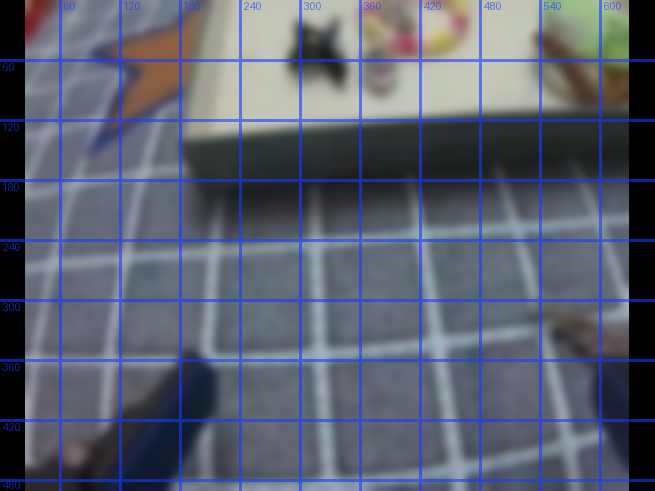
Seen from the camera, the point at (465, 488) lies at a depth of 17.7 cm.
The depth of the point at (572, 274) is 21.7 cm.
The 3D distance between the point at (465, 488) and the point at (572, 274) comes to 12.5 cm.
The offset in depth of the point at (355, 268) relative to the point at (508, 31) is -7.0 cm.
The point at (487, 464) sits 18.1 cm from the camera.
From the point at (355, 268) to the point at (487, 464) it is 11.6 cm.
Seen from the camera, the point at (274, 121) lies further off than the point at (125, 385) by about 5.9 cm.
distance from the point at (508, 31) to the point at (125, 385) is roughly 34.8 cm
